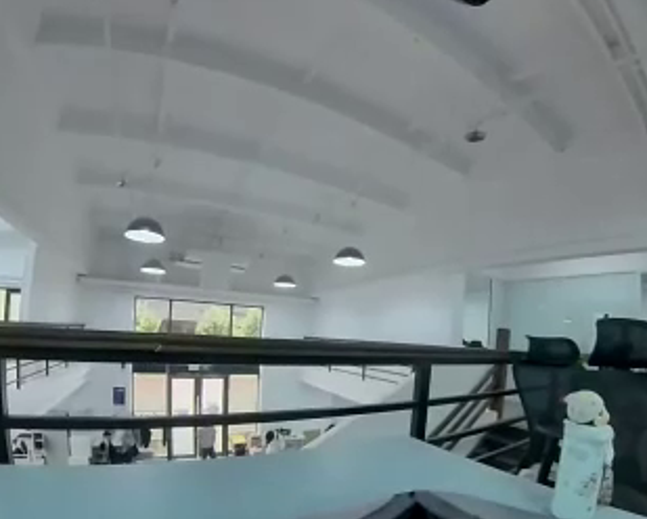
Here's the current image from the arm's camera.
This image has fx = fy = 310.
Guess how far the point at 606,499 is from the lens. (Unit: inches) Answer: 12.6
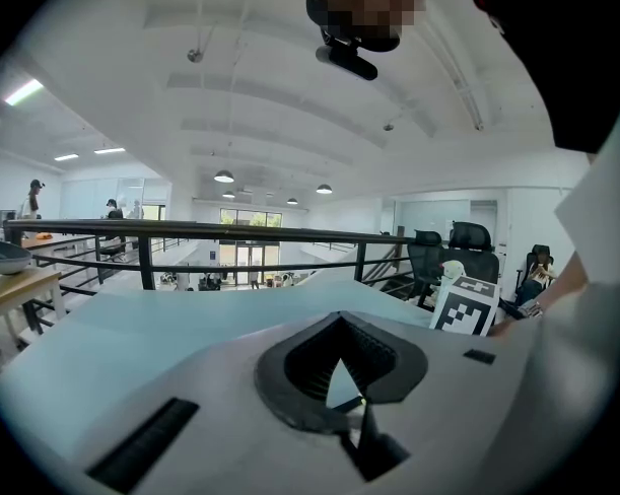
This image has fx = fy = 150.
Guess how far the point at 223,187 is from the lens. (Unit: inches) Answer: 232.4
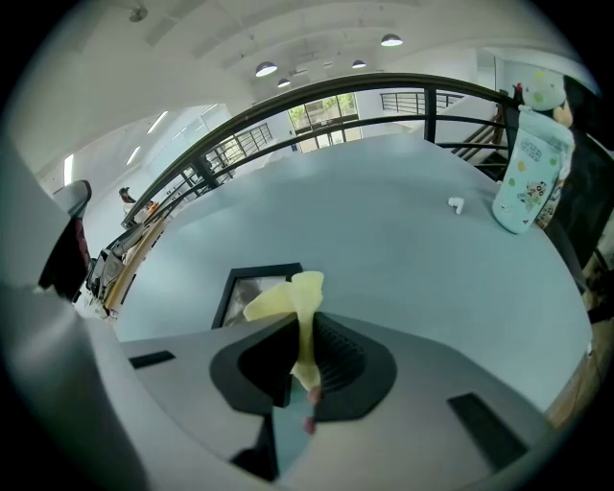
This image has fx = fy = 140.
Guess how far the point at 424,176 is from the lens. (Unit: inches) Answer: 9.6
